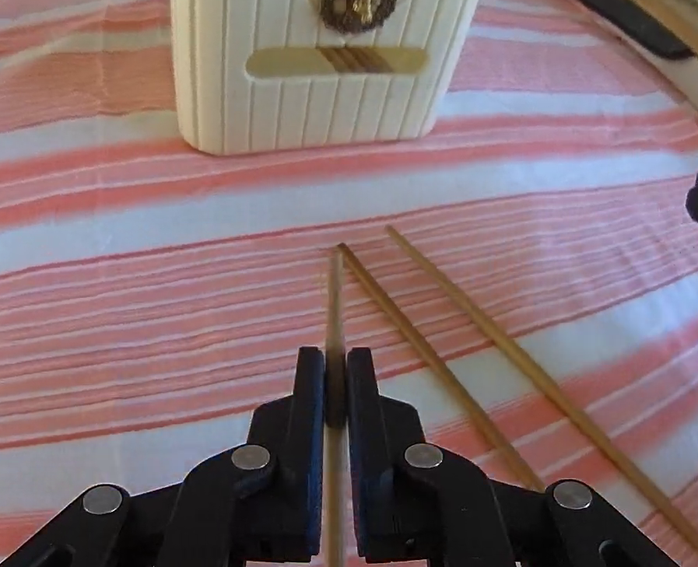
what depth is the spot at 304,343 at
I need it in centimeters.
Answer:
19.5
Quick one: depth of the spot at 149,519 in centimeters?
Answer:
6.5
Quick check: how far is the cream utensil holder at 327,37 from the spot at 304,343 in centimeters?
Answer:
13.8
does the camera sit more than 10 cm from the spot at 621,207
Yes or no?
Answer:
Yes
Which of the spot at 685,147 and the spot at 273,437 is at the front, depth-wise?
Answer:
spot at 273,437
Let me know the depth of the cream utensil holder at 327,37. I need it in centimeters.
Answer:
20.2
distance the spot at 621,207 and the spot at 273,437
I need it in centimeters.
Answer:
29.4
